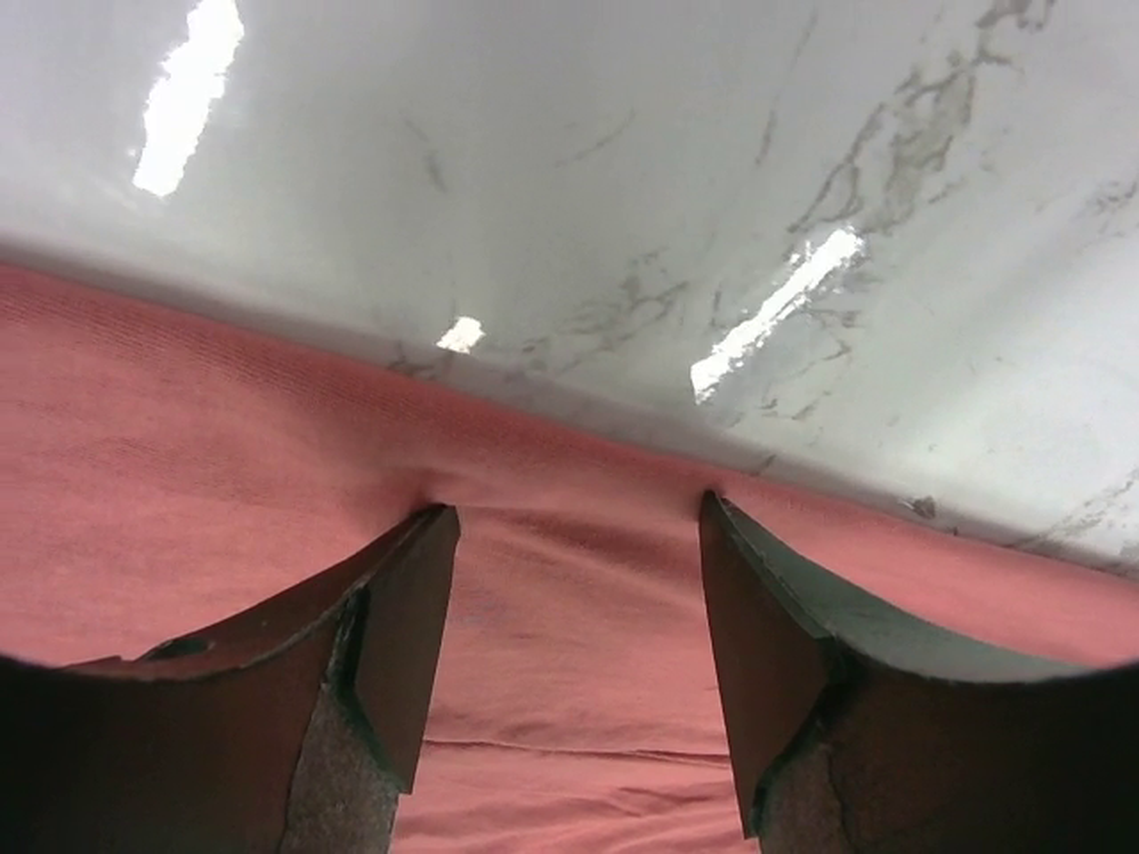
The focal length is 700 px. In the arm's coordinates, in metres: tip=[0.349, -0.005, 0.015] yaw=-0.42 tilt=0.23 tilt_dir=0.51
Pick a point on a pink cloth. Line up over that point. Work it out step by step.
Pink cloth: pixel (570, 641)
Where the gripper would land: (569, 504)
Error right in the image ≈ -0.001 m
Error up in the image ≈ -0.057 m
Image right, in the arm's axes = (cos(yaw), sin(yaw)) = (cos(-0.42), sin(-0.42)) = (0.913, -0.408)
Image up, in the arm's axes = (-sin(yaw), cos(yaw)) = (0.408, 0.913)
Move = error right * image right + error up * image up = -0.001 * (0.913, -0.408) + (-0.057) * (0.408, 0.913) = (-0.024, -0.052) m
Target = tip + move = (0.349, -0.005) + (-0.024, -0.052) = (0.325, -0.057) m
Length of the move = sqrt((-0.024)^2 + (-0.052)^2) = 0.057 m
Lined up before moving (within 0.02 m)? 0.057 >= 0.02, so no
